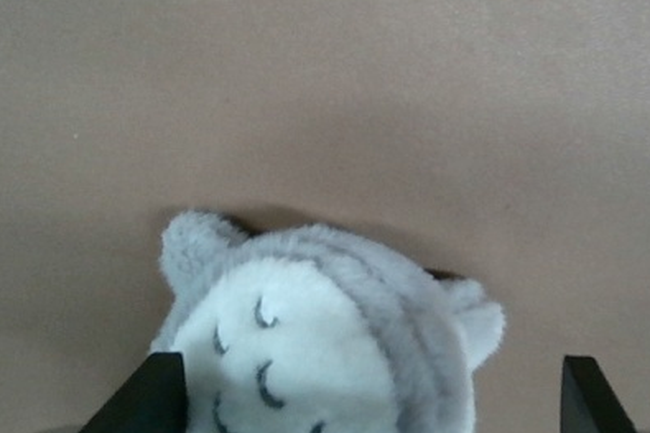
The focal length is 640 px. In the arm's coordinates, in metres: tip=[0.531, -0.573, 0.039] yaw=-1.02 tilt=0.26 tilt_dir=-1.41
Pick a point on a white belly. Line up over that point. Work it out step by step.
White belly: at (313, 407)
Where the gripper would land: (373, 391)
Offset right in the image ≈ -0.017 m
Offset up in the image ≈ 0.010 m, ignoring height (the point only appears below the landing spot because of the viewpoint)
Image right, in the arm's axes = (cos(yaw), sin(yaw)) = (cos(-1.02), sin(-1.02)) = (0.523, -0.852)
Image up, in the arm's axes = (-sin(yaw), cos(yaw)) = (0.852, 0.523)
Move = offset right × image right + offset up × image up = -0.017 × (0.523, -0.852) + 0.010 × (0.852, 0.523) = (0.000, 0.020) m
Goal = tip + move = (0.531, -0.573) + (0.000, 0.020) = (0.531, -0.553) m
Length of the move = √(0.000² + 0.020²) = 0.02000 m
Already lined up (within 0.02 m)? 0.02000 ≥ 0.02, so no
